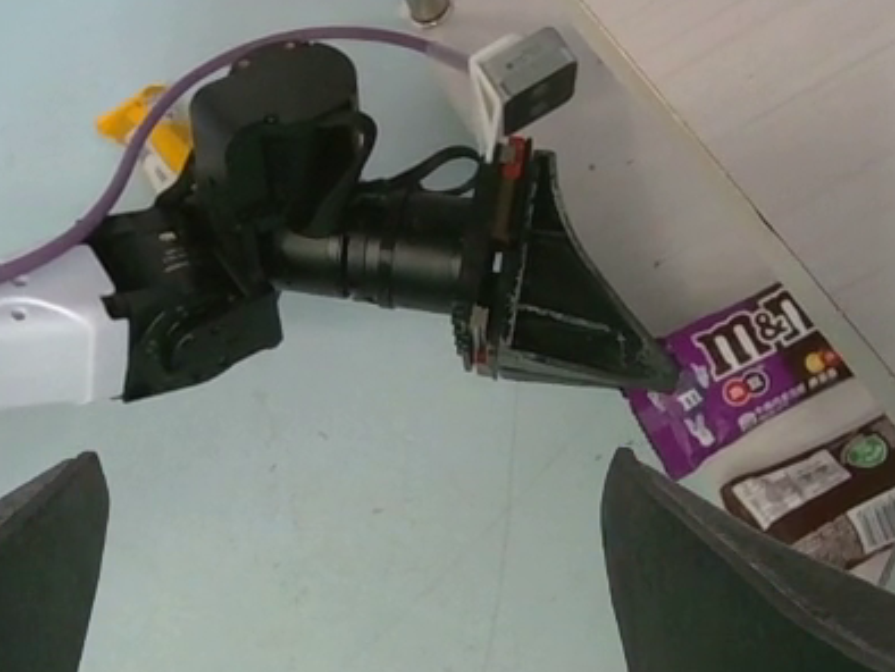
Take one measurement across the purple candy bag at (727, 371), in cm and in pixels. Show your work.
Real size ≈ 5.5 cm
Opposite edges: (696, 320), (759, 423)
Size in pixels = sqrt((759 - 696)^2 + (423 - 320)^2) = 121 px
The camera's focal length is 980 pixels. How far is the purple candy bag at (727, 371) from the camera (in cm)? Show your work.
Distance from the camera = focal length * real size / size in pixels = 980 * 5.5 / 121 = 44.5 cm
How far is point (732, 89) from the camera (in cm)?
20.9
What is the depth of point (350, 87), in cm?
40.4
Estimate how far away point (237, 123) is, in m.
0.394
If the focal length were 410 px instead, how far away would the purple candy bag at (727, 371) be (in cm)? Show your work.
Distance from the camera = focal length * real size / size in pixels = 410 * 5.5 / 121 = 18.6 cm
